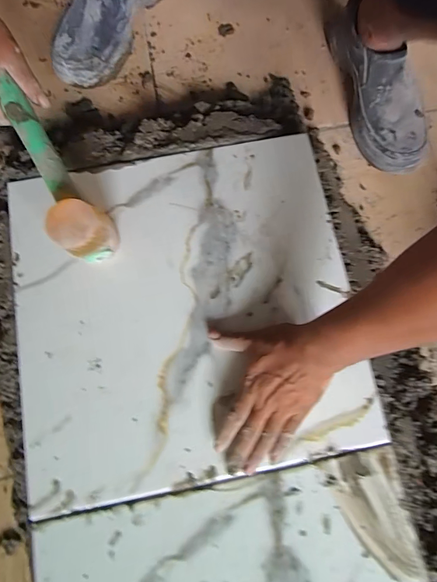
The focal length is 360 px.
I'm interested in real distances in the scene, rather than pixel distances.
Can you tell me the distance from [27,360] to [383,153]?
0.531 m

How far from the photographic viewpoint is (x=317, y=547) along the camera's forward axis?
0.386 meters

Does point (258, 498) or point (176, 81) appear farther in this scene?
point (176, 81)

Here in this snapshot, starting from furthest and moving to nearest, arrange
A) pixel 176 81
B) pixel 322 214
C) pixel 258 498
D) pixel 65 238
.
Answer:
pixel 176 81 → pixel 322 214 → pixel 258 498 → pixel 65 238

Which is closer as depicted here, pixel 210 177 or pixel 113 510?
pixel 113 510

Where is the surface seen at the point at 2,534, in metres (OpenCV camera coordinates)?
(-0.259, 0.293, 0.463)

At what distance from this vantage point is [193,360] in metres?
0.426

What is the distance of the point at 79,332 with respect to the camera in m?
0.439

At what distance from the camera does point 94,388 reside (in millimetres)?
427

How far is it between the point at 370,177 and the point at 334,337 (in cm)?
32.1

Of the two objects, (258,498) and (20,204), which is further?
(20,204)

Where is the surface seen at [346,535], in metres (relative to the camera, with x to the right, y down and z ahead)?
(0.137, 0.260, 0.387)

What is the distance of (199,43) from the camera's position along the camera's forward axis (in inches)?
22.92

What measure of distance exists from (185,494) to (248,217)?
1.075 feet

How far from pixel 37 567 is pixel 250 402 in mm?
279

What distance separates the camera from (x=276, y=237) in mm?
450

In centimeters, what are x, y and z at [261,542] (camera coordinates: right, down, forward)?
(4.6, 26.4, 38.8)

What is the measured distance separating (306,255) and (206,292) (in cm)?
13.1

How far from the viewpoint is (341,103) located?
1.822ft

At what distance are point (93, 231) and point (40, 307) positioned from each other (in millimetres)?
143

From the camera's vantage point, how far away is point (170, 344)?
43.0 cm

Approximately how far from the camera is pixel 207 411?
41.6 centimetres

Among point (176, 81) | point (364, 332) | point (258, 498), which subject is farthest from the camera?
point (176, 81)
